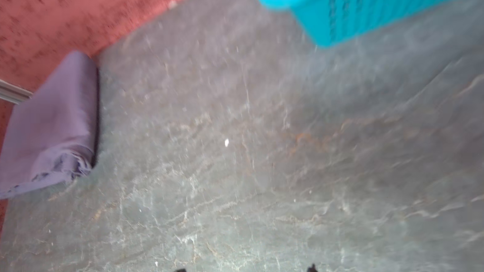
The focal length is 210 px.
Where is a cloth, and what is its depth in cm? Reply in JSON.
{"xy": [59, 150], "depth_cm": 38.5}
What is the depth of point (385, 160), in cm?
19.3
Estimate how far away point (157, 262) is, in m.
0.29
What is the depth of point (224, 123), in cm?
28.4
